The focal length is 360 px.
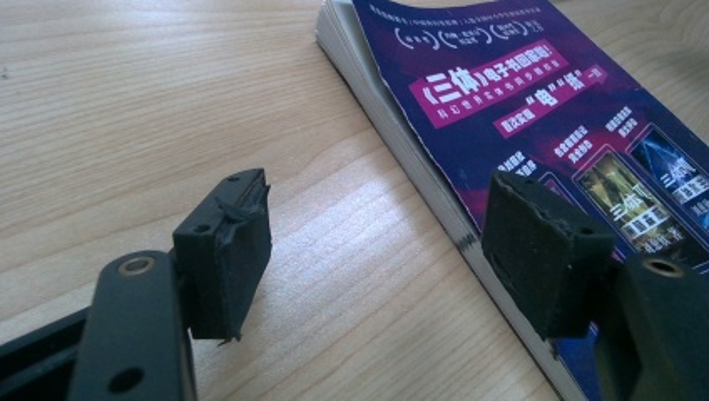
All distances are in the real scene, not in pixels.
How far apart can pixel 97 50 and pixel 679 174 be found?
0.284 m

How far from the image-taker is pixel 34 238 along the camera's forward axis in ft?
0.364

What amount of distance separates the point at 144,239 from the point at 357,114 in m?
0.101

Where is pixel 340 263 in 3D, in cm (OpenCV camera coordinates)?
(-0.5, 2.2, 13.0)

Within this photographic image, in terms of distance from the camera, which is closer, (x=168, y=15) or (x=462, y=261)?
(x=462, y=261)

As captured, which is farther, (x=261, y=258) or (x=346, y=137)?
(x=346, y=137)

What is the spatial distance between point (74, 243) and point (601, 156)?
22.4 centimetres

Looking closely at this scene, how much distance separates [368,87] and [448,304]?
9.6 centimetres

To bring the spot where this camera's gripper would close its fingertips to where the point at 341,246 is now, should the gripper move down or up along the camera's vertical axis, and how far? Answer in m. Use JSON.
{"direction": "down", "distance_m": 0.021}

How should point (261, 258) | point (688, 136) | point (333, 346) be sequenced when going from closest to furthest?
point (261, 258), point (333, 346), point (688, 136)

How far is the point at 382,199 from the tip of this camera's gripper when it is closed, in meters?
0.040

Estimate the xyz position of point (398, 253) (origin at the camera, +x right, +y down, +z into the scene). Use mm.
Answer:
(17, 20, 137)

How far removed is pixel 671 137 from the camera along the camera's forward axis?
0.203 m

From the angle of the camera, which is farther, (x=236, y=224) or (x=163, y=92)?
(x=163, y=92)

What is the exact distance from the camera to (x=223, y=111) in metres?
0.151

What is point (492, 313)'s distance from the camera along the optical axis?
5.24 inches

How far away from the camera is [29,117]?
0.427ft

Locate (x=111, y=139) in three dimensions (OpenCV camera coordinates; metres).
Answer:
(-0.090, -0.023, 0.133)

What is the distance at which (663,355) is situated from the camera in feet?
0.163

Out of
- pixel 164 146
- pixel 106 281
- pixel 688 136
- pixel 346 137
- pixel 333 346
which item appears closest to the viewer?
pixel 106 281

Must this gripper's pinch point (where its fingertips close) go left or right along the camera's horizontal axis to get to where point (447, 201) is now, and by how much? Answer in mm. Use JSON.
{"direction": "right", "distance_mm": 31}

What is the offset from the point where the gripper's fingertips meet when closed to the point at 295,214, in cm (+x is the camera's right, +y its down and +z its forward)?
(-2.7, 1.0, 2.7)

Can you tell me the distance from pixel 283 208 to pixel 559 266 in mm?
93

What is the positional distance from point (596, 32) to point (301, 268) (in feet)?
0.940

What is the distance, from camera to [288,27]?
18.8 cm

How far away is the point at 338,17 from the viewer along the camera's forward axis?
16.4cm

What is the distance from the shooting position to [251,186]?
92 mm
